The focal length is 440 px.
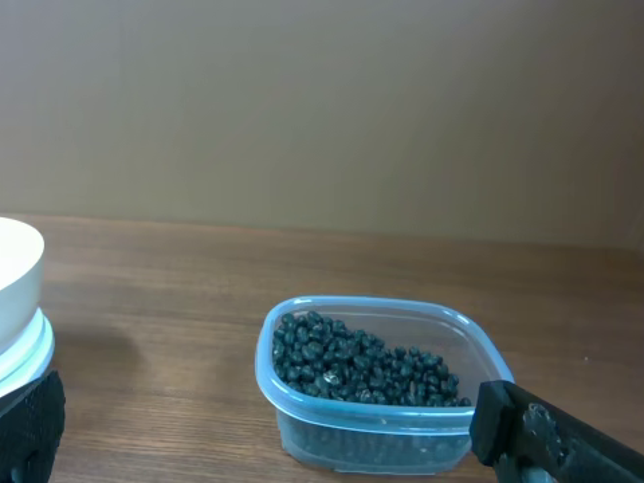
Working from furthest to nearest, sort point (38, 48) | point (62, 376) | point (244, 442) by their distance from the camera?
1. point (38, 48)
2. point (62, 376)
3. point (244, 442)

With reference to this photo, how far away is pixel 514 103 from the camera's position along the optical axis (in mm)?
589

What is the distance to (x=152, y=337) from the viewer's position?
0.39 meters

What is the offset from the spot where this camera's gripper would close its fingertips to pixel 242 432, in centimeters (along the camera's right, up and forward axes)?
(-4.7, -10.3, 21.4)

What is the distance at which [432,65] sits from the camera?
560mm

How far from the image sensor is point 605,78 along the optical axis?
1.914 feet

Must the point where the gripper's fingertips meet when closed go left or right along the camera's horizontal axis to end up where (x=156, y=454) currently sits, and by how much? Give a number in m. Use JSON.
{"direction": "left", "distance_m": 0.102}

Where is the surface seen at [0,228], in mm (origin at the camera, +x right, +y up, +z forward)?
(-271, 11, 339)

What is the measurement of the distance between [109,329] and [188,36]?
363 millimetres

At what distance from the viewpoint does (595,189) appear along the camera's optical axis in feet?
2.13

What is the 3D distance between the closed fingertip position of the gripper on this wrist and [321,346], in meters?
0.21

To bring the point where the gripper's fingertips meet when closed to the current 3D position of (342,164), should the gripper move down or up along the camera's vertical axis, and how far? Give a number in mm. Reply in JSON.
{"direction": "up", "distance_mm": 141}

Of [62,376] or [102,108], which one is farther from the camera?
[102,108]

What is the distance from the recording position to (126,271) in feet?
1.60

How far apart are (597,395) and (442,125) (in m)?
0.36

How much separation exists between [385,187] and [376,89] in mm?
134

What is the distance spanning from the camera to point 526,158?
62.3 centimetres

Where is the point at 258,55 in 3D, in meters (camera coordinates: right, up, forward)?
(-0.081, 0.233, 0.538)

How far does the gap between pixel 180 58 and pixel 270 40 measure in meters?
0.12

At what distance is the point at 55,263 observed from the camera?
1.592 feet

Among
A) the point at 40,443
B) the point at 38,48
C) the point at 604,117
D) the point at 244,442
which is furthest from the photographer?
the point at 604,117

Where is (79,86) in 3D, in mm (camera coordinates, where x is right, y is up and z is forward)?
(-317, 203, 536)

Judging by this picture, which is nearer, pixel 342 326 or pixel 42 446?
pixel 42 446

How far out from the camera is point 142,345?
1.235 ft

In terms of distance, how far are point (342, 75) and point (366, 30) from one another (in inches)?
2.32

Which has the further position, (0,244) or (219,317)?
(219,317)

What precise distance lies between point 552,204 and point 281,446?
1.759ft
